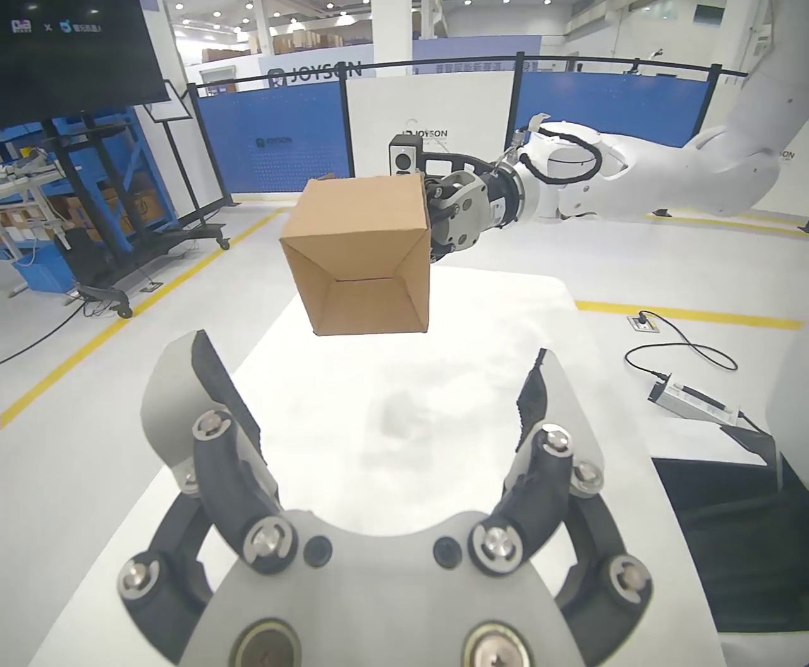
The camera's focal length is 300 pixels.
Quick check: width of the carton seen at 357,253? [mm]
82 millimetres.

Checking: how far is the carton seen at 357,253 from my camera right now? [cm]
17.4 centimetres.

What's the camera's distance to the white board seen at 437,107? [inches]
96.6 inches.

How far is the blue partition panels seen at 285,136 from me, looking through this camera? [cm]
281.7 centimetres.

